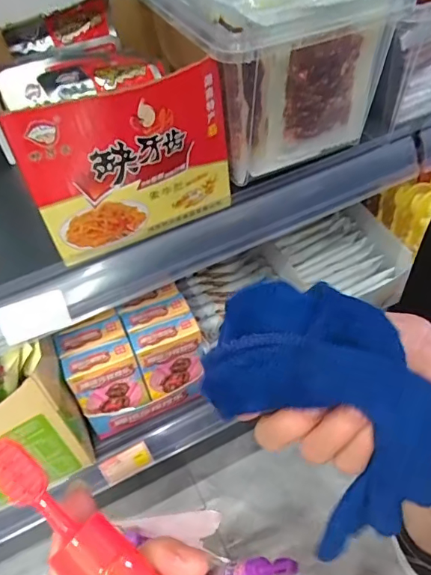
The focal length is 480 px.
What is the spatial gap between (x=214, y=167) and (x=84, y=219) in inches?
4.27

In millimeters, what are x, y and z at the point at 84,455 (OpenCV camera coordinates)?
(-129, 166, 465)

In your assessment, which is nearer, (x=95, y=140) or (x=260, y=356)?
(x=260, y=356)

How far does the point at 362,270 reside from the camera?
0.593 m

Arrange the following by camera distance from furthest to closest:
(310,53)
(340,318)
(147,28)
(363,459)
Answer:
(147,28), (310,53), (340,318), (363,459)

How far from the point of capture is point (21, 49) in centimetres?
40.4

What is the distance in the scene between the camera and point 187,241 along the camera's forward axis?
1.373ft

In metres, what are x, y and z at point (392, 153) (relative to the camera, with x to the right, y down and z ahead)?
(0.171, -0.129, 0.470)

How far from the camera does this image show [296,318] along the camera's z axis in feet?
0.783

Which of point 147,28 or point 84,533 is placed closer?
point 84,533

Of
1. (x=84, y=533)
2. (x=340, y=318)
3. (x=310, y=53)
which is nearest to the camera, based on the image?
(x=84, y=533)

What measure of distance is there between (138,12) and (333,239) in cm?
35.1

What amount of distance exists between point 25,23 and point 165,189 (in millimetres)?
180

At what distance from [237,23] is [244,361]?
0.866 ft

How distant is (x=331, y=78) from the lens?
375 millimetres

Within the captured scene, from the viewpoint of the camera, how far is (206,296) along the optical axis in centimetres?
59.5

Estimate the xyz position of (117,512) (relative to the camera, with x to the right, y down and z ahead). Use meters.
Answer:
(-0.124, 0.287, 0.595)

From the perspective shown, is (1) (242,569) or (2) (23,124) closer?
(2) (23,124)

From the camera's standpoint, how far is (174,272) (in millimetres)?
426

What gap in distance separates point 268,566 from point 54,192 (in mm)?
389

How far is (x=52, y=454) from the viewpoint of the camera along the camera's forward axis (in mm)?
445

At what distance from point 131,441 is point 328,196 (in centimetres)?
32.5

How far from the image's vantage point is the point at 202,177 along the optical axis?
384 mm
